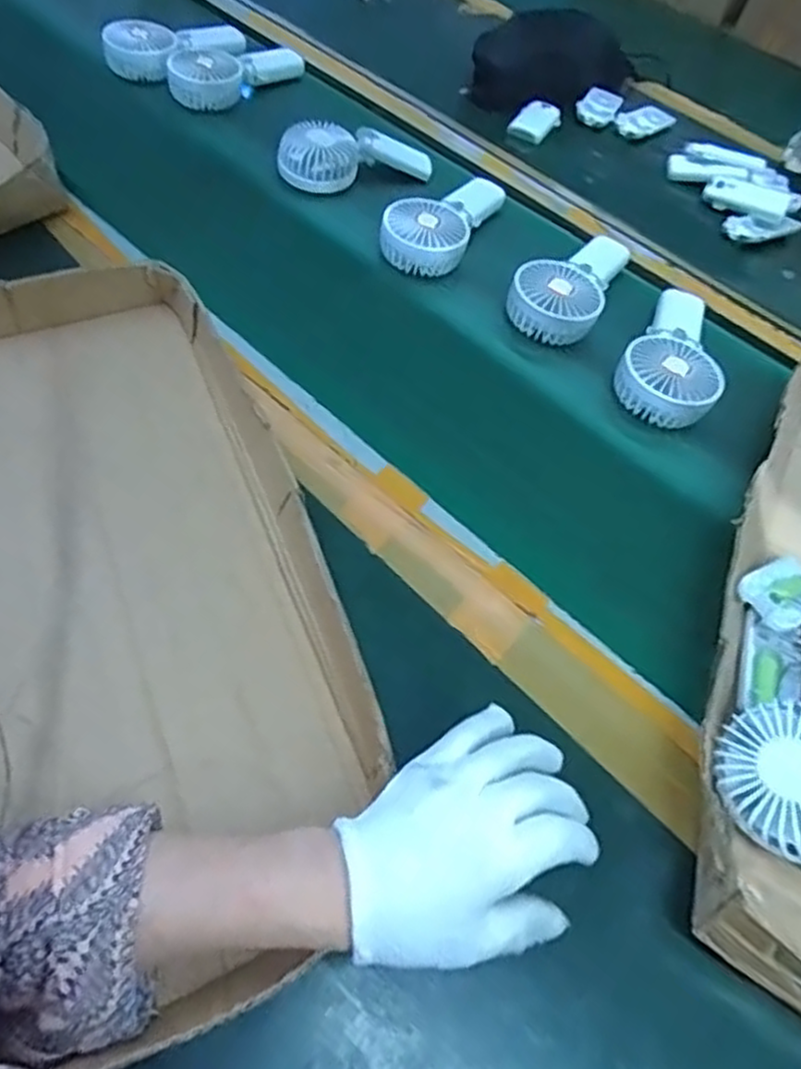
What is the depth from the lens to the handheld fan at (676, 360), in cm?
70.0
